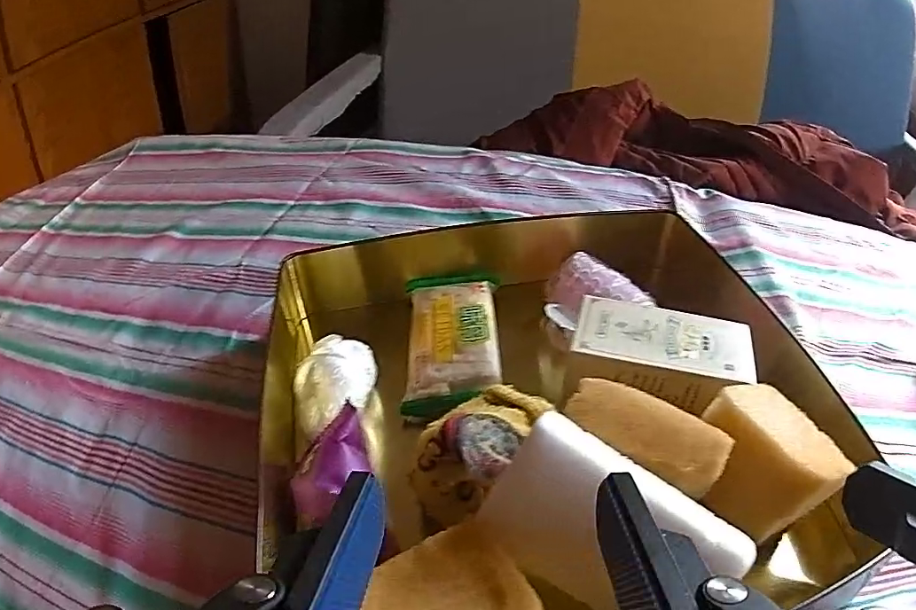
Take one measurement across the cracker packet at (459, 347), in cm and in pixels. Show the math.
Real span: about 5.3 cm
Opposite edges: (408, 349), (498, 347)
Span in pixels = sqrt((498 - 408)^2 + (349 - 347)^2) = 90 px
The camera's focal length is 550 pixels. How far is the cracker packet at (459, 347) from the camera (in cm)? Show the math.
Distance from the camera = focal length * real span / span in pixels = 550 * 5.3 / 90 = 32.4 cm
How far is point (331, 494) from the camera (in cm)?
21.5
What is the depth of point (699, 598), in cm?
7.8
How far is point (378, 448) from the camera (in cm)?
28.6
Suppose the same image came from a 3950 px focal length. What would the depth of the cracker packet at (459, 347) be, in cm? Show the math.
Distance from the camera = focal length * real span / span in pixels = 3950 * 5.3 / 90 = 232.6 cm
